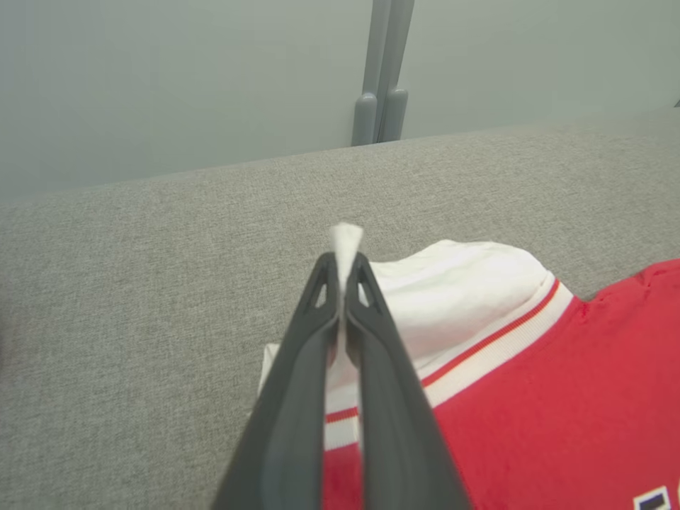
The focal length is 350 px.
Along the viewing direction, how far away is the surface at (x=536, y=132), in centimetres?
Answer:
29.7 cm.
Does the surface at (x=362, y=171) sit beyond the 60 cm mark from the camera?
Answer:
No.
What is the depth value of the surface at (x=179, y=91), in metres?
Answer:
0.391 m.
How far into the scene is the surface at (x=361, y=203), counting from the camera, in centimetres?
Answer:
23.0 cm.
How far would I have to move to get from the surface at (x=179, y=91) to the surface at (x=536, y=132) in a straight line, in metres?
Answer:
0.379 m.
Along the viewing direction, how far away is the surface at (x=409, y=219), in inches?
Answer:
8.8 in.
